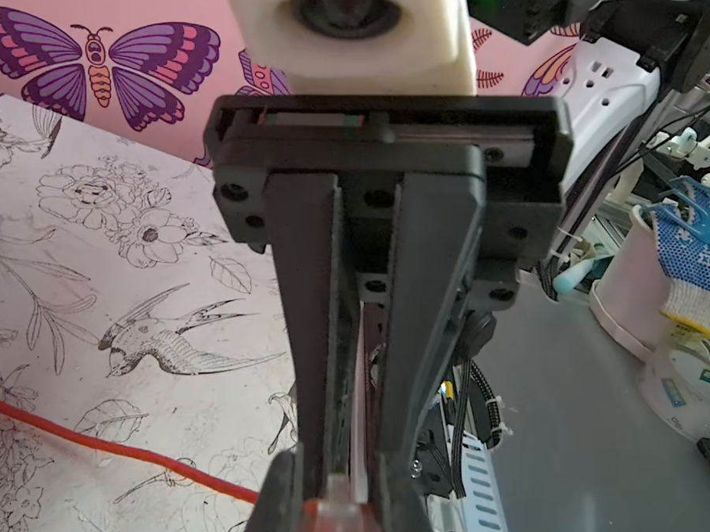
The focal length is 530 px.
Depth to pixel (290, 464), please. (Unit: cm) A rough figure will do. Answer in a sentence.
It's about 9cm away.
Let me know the depth of pixel (258, 465). (Unit: cm) A rough figure will do. Answer in a sentence.
The camera is 41cm from pixel (258, 465).
I'd like the distance from the camera to pixel (250, 524). (Unit: cm) A rough figure will do. Tell me briefly.
Depth: 8cm.
What's the z-distance of pixel (384, 220) from the camera? (Unit: cm) A rough figure will do. Tell me briefly.
15cm or so.
At what distance from the camera does pixel (678, 192) appear? (Unit: cm) A rough figure will do. Answer in a sentence.
It's roughly 68cm from the lens.
At what distance from the camera does pixel (56, 367) appear? (Unit: cm) A rough figure will do. Answer in a sentence.
The camera is 39cm from pixel (56, 367).
How far from the camera would you say pixel (30, 406) is? (Unit: cm) A rough figure will do. Tell me briefly.
Approximately 36cm.
